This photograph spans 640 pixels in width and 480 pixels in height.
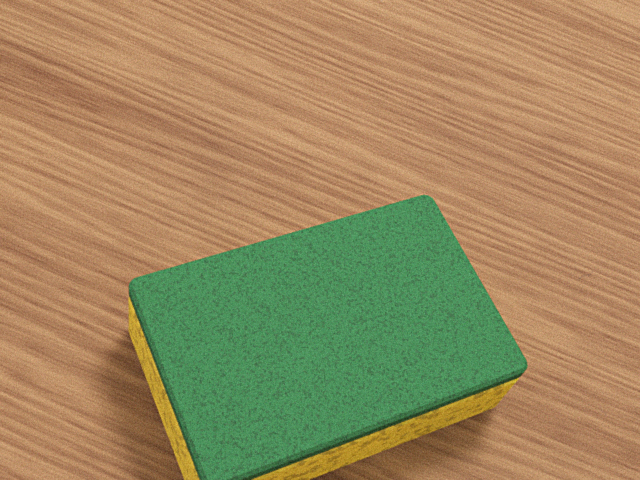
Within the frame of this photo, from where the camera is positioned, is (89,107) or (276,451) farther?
(89,107)

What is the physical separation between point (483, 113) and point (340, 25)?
0.07m

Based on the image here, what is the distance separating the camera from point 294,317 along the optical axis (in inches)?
10.80

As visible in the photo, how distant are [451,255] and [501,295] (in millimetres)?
40

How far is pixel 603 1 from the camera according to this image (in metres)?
0.41

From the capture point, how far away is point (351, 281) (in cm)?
28.4

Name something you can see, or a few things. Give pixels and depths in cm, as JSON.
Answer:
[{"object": "sponge", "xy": [320, 345], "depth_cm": 27.1}]

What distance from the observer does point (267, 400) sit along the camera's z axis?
0.852 ft

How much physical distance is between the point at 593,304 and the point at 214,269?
135 mm

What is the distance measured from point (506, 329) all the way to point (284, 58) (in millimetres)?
143

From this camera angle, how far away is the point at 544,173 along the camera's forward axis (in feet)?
1.17

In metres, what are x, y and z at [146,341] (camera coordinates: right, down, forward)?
(-0.048, 0.028, 0.268)

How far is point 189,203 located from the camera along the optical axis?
0.32 meters

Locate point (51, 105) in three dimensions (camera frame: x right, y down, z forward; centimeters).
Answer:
(-9.3, -4.7, 33.6)

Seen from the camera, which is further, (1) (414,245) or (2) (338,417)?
(1) (414,245)

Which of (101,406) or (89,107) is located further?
(89,107)

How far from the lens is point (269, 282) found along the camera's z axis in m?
0.28

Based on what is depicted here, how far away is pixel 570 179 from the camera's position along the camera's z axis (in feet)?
1.18
